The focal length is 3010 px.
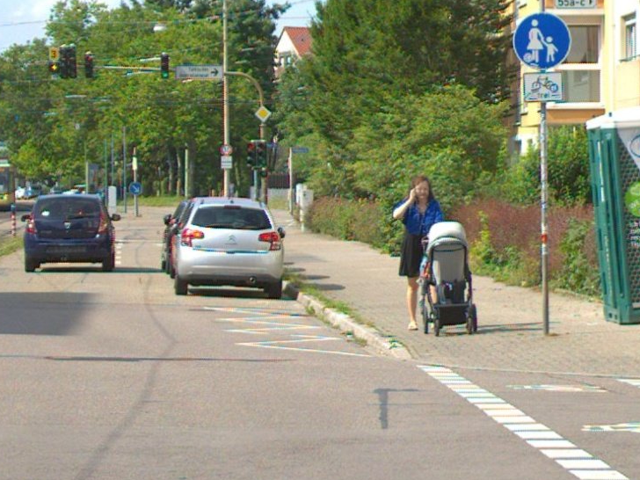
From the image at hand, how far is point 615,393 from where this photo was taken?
22986mm

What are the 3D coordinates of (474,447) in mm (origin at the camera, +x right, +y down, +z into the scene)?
(917, 1225, 17940)

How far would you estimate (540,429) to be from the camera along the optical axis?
63.3 ft

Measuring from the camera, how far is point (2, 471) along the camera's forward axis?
16.1 m

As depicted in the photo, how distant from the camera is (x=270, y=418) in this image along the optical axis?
66.9 ft

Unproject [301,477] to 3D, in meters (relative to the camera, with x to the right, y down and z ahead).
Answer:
(-0.10, 1.24, 15.82)

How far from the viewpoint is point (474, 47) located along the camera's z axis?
7963 centimetres

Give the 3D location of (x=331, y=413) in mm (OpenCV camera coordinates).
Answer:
(81, 1199, 20914)

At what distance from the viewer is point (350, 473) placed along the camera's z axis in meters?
16.1

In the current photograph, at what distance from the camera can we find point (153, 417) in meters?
20.3

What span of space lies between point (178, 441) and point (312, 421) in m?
2.02

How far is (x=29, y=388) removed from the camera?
2304 centimetres

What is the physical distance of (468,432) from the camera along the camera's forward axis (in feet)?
63.3
